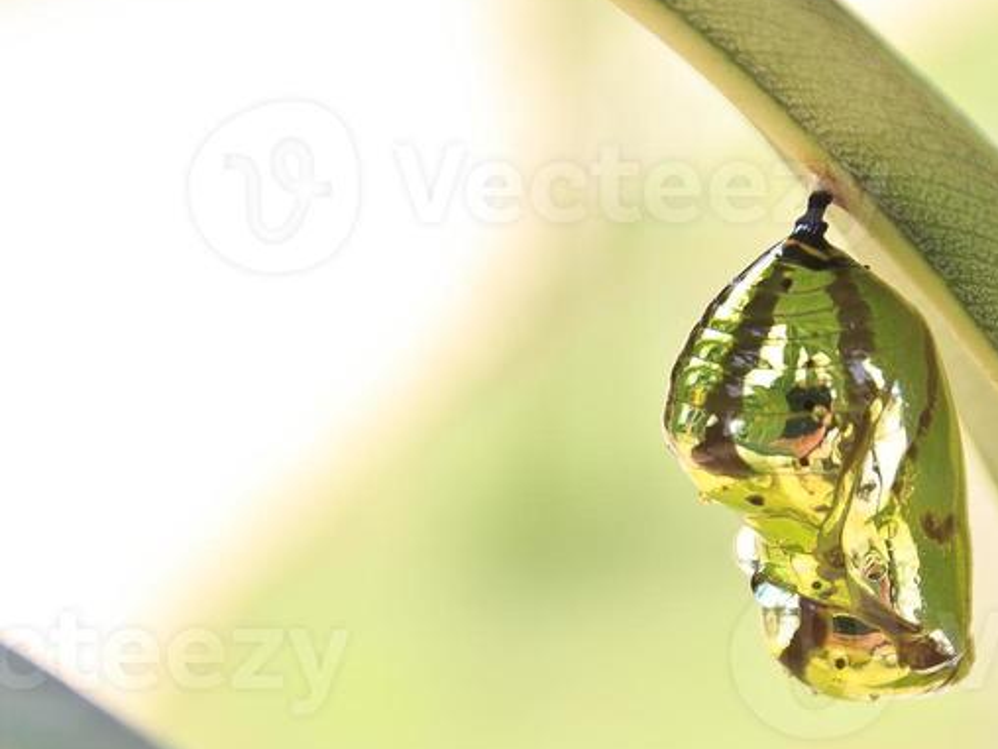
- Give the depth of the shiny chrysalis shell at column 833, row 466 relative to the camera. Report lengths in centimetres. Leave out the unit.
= 12.9
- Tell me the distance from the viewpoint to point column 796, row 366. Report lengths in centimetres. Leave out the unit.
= 12.7
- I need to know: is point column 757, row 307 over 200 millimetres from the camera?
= No
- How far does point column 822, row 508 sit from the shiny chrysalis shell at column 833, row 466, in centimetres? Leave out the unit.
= 0.2
